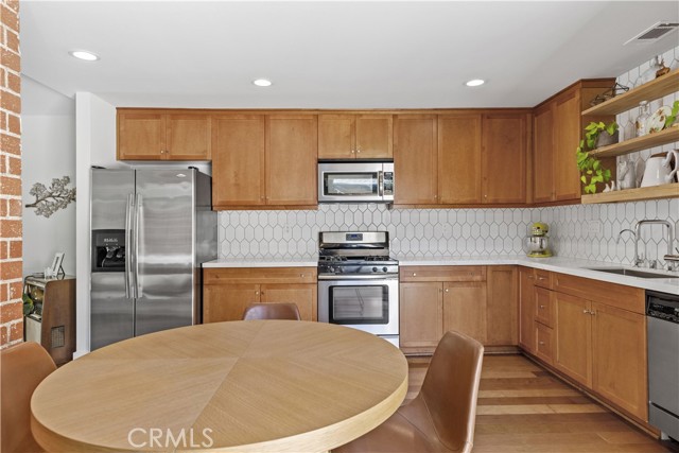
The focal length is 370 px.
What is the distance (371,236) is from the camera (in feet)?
13.3

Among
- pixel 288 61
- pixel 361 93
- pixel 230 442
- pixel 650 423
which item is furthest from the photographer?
pixel 361 93

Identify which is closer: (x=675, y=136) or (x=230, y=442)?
(x=230, y=442)

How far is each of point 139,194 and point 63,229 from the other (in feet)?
4.90

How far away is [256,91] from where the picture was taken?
10.7 ft

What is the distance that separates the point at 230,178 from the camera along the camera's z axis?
3768 millimetres

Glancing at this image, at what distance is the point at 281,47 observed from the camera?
245cm

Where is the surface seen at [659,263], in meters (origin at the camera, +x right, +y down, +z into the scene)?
(2.22, 0.26, 2.58)

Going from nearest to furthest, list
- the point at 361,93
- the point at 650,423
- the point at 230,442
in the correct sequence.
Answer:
the point at 230,442 → the point at 650,423 → the point at 361,93

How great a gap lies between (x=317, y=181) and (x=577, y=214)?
8.21 ft

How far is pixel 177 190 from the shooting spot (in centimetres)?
323

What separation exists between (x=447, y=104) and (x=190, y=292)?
3007 millimetres

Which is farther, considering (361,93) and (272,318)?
(361,93)

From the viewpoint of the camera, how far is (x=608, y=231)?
10.1 ft

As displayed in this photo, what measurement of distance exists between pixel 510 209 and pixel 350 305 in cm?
213

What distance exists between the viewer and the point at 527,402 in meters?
2.61

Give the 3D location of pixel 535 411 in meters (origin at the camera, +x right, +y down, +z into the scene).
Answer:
(1.31, 1.24, 2.49)

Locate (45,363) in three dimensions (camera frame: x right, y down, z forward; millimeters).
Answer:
(-1112, 517, 1401)

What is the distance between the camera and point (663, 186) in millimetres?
2164

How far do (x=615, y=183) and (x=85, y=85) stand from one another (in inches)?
173

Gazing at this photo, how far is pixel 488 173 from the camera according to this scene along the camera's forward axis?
382cm

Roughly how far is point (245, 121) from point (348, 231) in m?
1.57

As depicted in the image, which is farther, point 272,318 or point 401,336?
point 401,336
